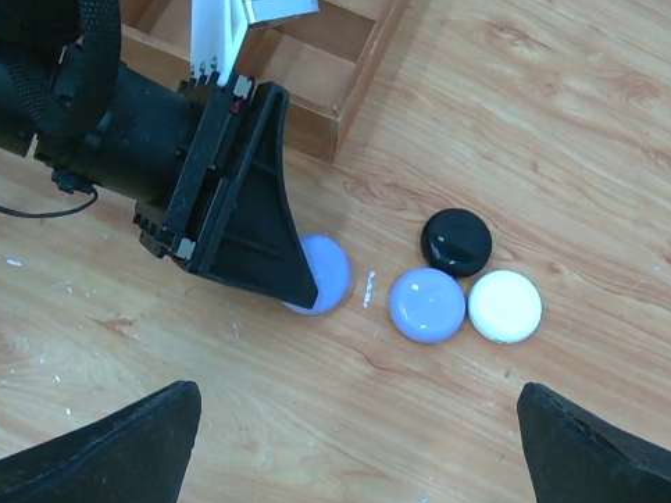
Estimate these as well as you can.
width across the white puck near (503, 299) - 4.9 cm
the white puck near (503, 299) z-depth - 35.2 cm
